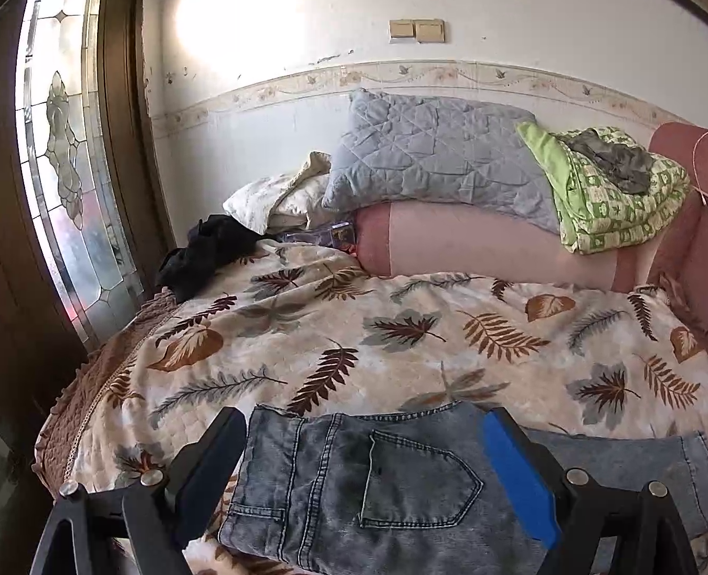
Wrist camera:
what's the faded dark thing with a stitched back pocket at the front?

a pair of denim jeans

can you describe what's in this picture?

a robot gripper is held over a bed with a leaf-print cover, with folded denim in front and a grey pillow and green cloth resting on the pink headboard.

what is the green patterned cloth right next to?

the grey quilted pillow

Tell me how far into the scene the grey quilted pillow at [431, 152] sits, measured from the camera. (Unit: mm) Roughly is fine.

approximately 718 mm

